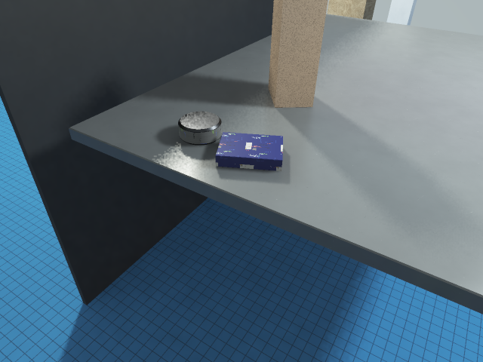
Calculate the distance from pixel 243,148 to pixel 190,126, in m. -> 0.117m
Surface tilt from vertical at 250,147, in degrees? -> 90°
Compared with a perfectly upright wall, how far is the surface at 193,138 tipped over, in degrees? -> 0°
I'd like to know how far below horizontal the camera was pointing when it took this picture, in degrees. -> 36°
